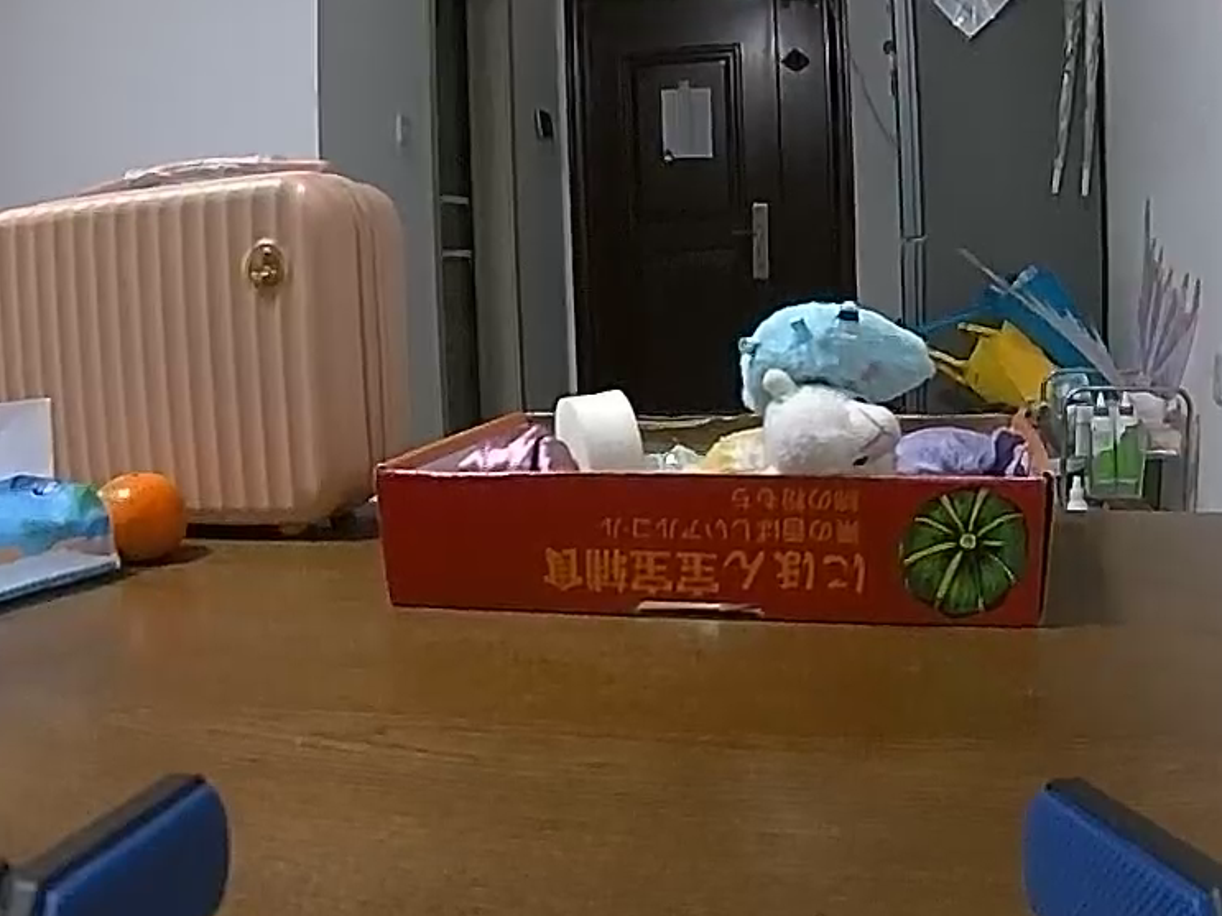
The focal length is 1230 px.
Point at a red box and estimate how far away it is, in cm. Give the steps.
Location: (466, 541)
Edge pixels: (379, 507), (1048, 532)
Apparent size = √((1048 − 379)² + (532 − 507)²) = 669 px
Actual size ≈ 32.2 cm
Depth = focal length × actual size ÷ apparent size = 1230 × 32.2 ÷ 669 = 59.2 cm
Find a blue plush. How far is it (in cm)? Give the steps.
Location: (851, 347)
Edge pixels: (739, 359), (922, 345)
Apparent size = √((922 − 739)² + (359 − 345)²) = 184 px
Actual size ≈ 8.7 cm
Depth = focal length × actual size ÷ apparent size = 1230 × 8.7 ÷ 184 = 58.2 cm
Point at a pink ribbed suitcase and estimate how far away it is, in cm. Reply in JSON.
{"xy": [211, 318], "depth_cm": 75.6}
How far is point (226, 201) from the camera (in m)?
0.740
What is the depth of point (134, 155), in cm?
304.8
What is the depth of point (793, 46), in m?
4.780
